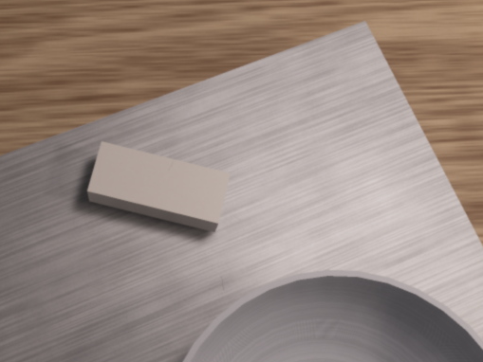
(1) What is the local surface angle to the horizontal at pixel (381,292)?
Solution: 71 deg
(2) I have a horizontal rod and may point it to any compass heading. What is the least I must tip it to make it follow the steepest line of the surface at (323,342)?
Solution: 36 deg
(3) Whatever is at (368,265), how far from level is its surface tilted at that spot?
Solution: 0 deg
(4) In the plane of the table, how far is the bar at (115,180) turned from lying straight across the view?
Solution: 12 deg
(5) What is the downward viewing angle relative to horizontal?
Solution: 72 deg
